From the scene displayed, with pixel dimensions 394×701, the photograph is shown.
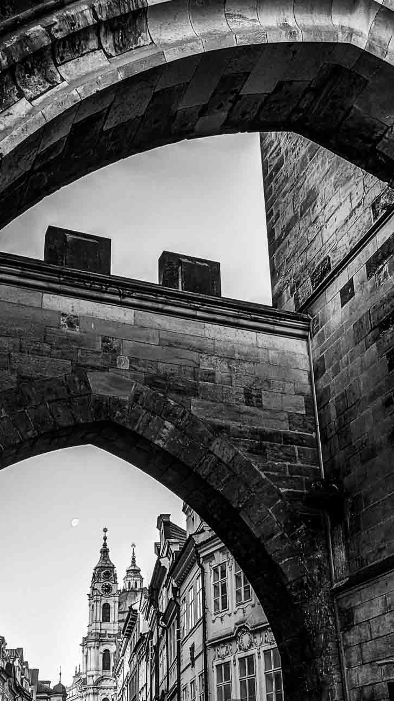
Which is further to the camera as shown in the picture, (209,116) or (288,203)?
(288,203)

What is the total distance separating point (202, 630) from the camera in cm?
1978

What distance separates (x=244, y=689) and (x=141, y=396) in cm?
1002

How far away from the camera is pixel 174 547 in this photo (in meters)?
28.5

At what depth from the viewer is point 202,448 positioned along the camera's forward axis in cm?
958

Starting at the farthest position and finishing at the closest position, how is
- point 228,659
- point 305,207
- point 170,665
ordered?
point 170,665 → point 228,659 → point 305,207

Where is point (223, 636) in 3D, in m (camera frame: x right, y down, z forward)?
(0.60, 6.45, 18.29)

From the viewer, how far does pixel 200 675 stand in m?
20.2

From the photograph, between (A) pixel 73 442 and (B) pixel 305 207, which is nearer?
(A) pixel 73 442

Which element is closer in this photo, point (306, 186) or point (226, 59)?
point (226, 59)

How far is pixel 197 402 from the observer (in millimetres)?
9935

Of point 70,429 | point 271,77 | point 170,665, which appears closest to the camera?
point 271,77

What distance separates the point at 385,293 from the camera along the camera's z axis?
9322 mm

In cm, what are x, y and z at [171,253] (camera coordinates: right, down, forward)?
(-35, -131, 1138)

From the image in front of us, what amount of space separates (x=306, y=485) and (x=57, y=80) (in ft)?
20.0

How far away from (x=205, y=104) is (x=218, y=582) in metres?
14.9

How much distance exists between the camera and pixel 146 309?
10.3 m

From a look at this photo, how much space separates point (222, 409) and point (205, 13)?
5045 mm

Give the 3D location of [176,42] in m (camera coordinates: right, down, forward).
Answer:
(-0.14, -2.11, 5.87)

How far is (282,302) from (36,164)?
7.01 metres

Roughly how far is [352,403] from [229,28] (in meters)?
4.88

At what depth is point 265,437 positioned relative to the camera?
10073 millimetres

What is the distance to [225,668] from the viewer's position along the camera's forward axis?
59.6ft
